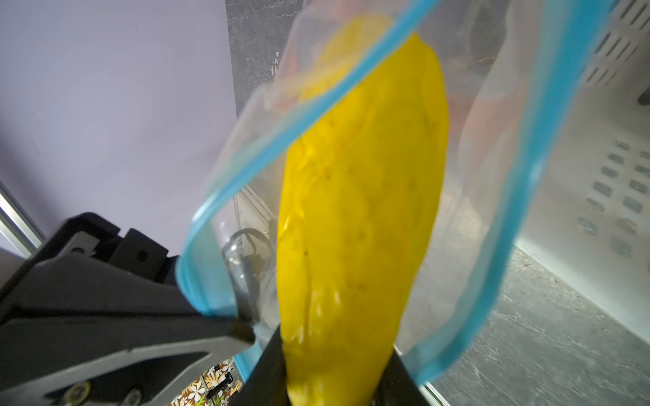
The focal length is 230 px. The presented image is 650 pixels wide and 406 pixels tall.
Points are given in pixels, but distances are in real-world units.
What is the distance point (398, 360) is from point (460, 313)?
0.709 feet

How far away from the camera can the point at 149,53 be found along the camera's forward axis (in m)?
0.412

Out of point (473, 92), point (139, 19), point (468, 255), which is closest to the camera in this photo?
point (473, 92)

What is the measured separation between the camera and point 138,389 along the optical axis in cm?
9.7

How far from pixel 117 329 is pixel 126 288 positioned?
1.4cm

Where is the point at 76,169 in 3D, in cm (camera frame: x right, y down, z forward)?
(-47.7, -4.5, 43.2)

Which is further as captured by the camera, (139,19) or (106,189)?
(106,189)

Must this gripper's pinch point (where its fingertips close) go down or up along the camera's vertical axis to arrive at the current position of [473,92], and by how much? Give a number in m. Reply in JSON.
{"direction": "up", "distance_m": 0.124}

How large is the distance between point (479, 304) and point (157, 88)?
1.984 ft

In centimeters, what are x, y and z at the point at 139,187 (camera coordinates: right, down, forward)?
(-43.0, -1.6, 52.0)

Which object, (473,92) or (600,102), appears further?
(473,92)

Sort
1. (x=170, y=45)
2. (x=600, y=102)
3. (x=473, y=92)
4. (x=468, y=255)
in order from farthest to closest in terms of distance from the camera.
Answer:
1. (x=170, y=45)
2. (x=468, y=255)
3. (x=473, y=92)
4. (x=600, y=102)

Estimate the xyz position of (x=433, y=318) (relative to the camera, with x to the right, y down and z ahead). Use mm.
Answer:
(125, 139, 274)

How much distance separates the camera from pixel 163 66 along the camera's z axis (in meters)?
0.434

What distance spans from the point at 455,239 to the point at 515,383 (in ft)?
0.477

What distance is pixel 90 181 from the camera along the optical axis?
456mm

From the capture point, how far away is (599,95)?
13.0 cm

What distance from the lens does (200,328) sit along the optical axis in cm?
7.6

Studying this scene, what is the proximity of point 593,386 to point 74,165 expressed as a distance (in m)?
0.752

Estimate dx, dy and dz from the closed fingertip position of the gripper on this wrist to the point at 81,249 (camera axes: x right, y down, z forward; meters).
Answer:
(-0.123, -0.025, 0.021)

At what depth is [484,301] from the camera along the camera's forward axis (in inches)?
8.37

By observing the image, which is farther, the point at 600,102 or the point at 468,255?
the point at 468,255

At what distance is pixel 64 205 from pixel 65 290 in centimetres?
55.8

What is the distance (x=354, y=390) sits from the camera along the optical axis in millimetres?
60

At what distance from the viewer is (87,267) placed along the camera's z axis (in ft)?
0.289

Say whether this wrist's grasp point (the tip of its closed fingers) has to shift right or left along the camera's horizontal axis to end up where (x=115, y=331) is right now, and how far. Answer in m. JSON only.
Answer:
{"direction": "left", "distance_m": 0.068}

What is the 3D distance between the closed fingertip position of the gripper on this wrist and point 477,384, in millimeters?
278
